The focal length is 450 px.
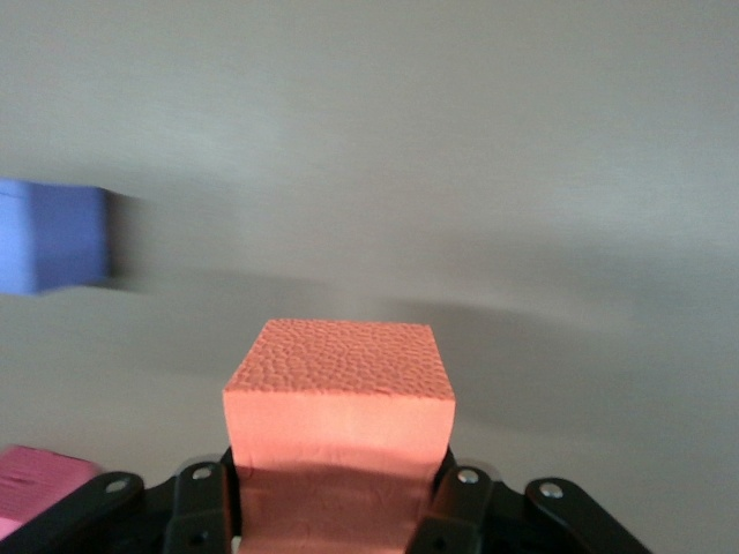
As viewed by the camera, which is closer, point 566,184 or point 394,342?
point 394,342

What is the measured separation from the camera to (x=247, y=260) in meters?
0.28

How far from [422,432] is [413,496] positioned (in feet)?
0.07

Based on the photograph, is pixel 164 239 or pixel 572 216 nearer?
pixel 572 216

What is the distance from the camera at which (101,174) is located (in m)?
0.27

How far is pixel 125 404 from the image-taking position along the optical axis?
301 millimetres

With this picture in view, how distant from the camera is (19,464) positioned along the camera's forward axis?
11.62 inches

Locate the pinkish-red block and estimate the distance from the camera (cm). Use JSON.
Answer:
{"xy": [36, 485], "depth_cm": 28.2}

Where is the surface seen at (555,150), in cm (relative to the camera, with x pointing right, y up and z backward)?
(10.3, 7.4, -25.1)

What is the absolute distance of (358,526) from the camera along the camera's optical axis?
125 mm

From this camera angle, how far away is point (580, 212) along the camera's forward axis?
0.838 feet

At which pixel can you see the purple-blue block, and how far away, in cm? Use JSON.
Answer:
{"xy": [52, 234], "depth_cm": 24.5}

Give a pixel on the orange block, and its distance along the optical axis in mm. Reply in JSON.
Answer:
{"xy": [340, 404], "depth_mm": 113}

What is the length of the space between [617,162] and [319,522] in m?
0.24

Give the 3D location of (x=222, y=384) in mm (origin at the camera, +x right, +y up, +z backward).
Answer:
(-99, -67, -292)

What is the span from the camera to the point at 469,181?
257 millimetres

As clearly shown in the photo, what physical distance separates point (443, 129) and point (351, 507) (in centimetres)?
20.3

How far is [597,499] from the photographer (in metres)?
0.28

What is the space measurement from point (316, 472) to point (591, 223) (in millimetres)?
214

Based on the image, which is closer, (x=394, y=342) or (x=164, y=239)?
(x=394, y=342)
